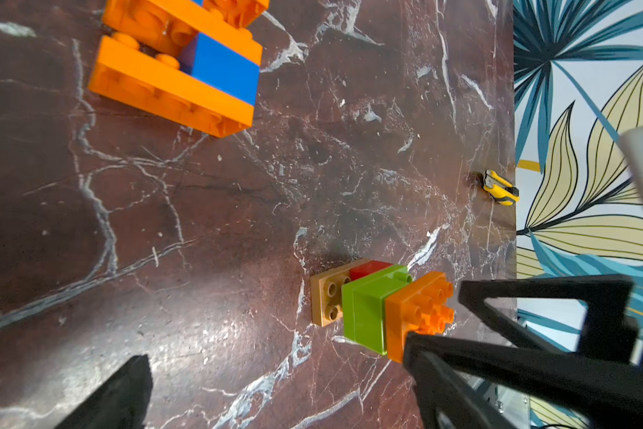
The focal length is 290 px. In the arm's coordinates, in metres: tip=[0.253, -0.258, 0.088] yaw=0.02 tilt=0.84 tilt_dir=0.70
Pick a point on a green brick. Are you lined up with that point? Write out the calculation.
Green brick: at (365, 293)
Spot straight below the gripper: (187, 308)
Gap right in the picture ≈ 0.087 m
Gap up in the picture ≈ 0.000 m
Picture right, in the arm's axes = (cos(yaw), sin(yaw)) = (cos(0.02), sin(0.02)) = (1.000, 0.020)
Picture up, in the arm's axes = (-sin(yaw), cos(yaw)) = (-0.020, 1.000)
Move = gap right * picture right + gap up * picture up = 0.087 * (1.000, 0.020) + 0.000 * (-0.020, 1.000) = (0.087, 0.002) m
New position = tip + move = (0.253, -0.258) + (0.087, 0.002) = (0.340, -0.256) m
Distance to move = sqrt(0.087^2 + 0.002^2) = 0.087 m
Lined up (within 0.02 m)? 0.087 >= 0.02, so no
